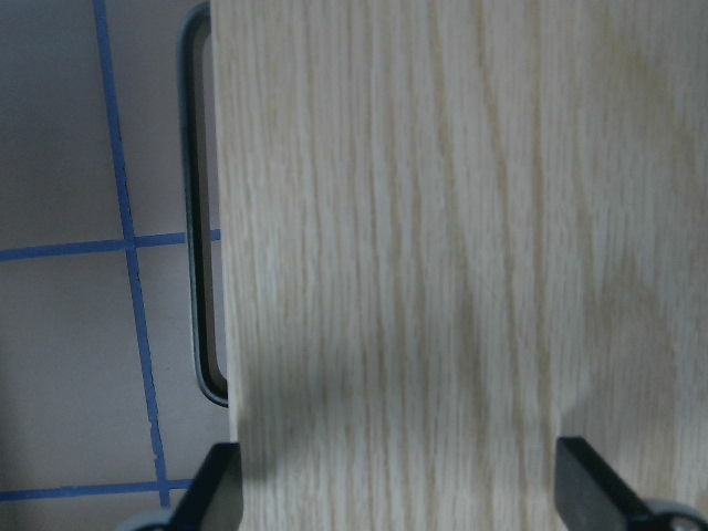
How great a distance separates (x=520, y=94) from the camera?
0.150 meters

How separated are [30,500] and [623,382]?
0.565 meters

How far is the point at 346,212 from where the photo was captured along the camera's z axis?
0.157 metres

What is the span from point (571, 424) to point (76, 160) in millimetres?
462

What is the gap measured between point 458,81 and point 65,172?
427 mm

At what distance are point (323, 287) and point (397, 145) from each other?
49mm

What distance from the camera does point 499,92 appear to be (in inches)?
5.94

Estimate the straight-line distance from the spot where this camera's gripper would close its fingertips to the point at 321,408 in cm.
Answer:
2.7

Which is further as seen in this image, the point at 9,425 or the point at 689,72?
the point at 9,425

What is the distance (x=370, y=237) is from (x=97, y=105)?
0.402 metres

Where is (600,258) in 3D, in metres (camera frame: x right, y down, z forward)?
(0.072, -0.003, 0.152)

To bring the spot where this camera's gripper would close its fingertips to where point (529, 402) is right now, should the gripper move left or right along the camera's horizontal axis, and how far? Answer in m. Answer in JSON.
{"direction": "right", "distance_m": 0.041}

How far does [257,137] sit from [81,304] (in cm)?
39.7

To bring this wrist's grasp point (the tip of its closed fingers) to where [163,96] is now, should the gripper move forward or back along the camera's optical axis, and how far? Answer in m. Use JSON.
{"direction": "forward", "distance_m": 0.292}

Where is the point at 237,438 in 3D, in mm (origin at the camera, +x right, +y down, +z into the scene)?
(-37, 54, 161)

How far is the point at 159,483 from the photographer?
1.623ft

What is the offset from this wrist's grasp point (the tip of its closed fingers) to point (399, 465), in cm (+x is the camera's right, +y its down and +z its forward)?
(0.2, 0.4, 0.0)

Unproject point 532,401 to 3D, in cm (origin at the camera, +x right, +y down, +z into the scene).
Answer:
(5.4, 4.1, 15.7)

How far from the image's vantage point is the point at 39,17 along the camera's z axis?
0.451m

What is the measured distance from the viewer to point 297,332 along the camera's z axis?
160 millimetres

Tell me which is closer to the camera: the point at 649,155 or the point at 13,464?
the point at 649,155

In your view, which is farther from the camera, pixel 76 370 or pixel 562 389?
pixel 76 370

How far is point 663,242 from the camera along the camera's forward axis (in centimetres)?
15.0

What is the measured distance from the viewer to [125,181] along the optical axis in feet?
1.517

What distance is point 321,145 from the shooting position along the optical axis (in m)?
0.156
